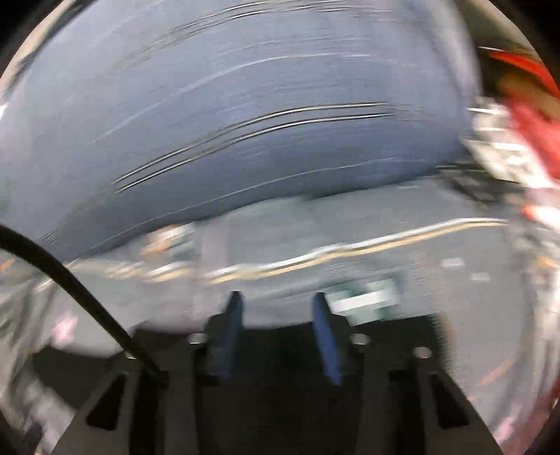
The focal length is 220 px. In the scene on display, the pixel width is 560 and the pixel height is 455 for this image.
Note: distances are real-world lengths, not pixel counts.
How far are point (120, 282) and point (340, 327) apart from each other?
30.8cm

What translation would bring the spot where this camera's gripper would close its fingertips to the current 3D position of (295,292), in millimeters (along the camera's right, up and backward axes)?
(17, -12, -72)

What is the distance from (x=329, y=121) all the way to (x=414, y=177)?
0.627ft

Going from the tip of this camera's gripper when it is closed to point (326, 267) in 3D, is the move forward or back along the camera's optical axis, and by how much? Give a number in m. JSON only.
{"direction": "forward", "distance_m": 0.083}

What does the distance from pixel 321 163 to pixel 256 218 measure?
0.374ft

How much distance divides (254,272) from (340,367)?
0.17m

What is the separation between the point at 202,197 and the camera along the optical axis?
28.4 centimetres

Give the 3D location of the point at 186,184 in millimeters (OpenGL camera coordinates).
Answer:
(-121, 76, -264)

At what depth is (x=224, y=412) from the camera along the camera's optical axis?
12.4 cm

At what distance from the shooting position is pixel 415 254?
0.20 metres

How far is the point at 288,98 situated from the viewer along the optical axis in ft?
0.69

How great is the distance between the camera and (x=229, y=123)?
0.22 meters

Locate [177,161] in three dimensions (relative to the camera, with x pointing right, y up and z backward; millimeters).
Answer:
(-126, 101, -239)

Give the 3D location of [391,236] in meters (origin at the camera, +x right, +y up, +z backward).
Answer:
(0.131, 0.005, -0.223)

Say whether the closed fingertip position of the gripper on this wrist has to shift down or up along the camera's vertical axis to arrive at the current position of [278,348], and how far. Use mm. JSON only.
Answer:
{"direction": "down", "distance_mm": 45}

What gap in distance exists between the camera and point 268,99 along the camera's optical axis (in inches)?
8.22

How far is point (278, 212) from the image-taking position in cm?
28.2

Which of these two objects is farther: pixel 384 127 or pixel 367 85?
pixel 384 127

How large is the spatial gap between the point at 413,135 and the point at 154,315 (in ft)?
1.41

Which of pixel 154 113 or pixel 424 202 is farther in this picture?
pixel 424 202

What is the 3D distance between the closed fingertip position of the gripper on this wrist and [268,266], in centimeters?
10.0

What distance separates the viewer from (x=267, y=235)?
0.26 meters

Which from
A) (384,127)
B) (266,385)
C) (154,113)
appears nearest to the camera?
(266,385)

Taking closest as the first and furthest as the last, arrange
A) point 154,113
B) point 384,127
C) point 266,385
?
point 266,385 → point 154,113 → point 384,127

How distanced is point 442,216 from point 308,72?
0.26 m

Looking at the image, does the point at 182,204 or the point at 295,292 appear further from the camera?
the point at 182,204

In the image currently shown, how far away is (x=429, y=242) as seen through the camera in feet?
0.68
